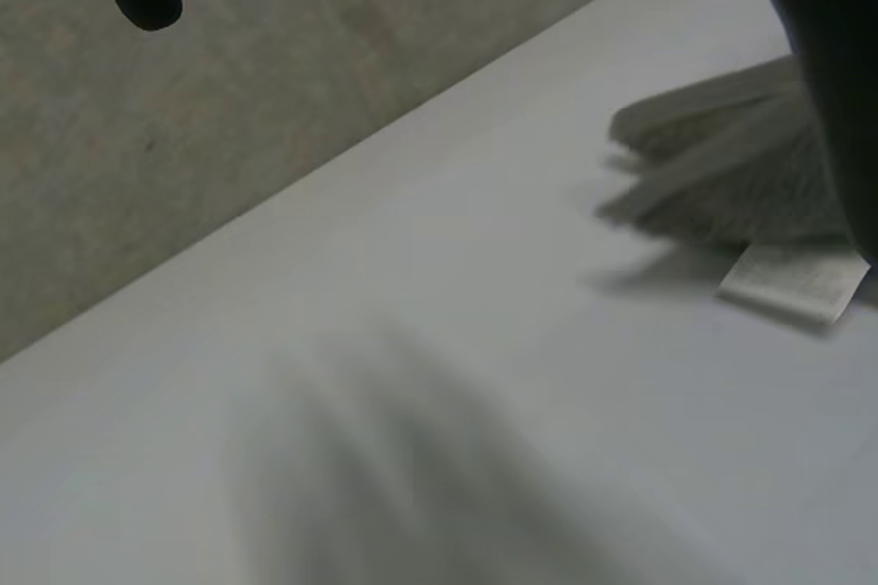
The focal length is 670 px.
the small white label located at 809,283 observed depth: 23.6 cm.
